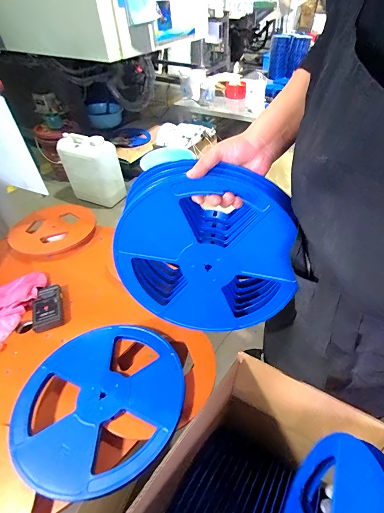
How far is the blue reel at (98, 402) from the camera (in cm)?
59.3
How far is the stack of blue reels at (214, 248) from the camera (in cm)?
51.6
